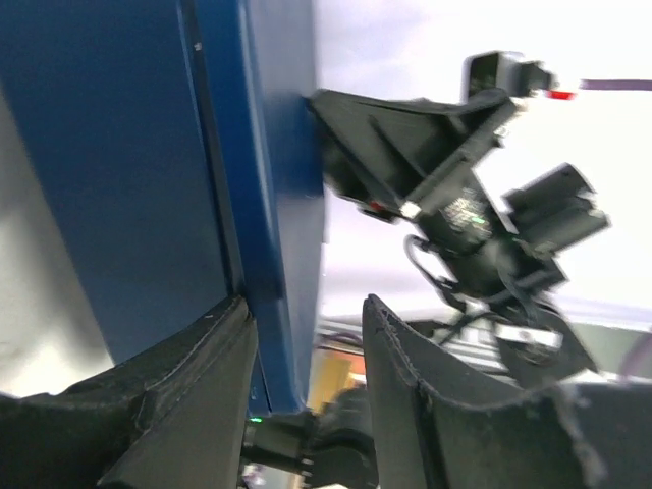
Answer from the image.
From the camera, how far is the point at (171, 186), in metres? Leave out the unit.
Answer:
0.125
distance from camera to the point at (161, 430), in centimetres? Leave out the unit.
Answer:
6.5
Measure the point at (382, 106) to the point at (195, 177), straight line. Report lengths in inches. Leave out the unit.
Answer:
6.3
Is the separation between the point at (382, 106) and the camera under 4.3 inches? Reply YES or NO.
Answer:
NO.
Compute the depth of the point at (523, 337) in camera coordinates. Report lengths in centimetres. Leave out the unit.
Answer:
31.6
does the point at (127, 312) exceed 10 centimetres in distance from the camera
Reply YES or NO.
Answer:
YES.
